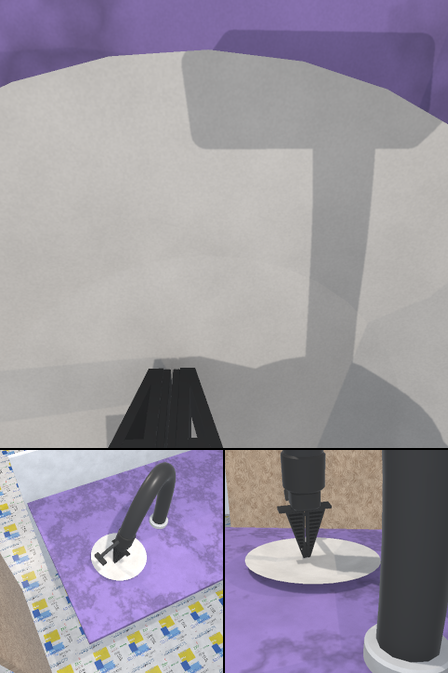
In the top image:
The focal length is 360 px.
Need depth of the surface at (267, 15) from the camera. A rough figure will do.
9 cm
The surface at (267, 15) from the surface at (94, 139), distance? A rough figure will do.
5 cm
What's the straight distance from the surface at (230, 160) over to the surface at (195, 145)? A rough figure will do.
1 cm
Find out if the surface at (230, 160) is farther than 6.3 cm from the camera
yes
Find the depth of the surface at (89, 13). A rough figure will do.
9 cm
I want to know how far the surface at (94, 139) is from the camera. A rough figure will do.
8 cm
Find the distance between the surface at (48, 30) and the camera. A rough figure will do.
9 cm
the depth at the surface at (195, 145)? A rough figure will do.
9 cm
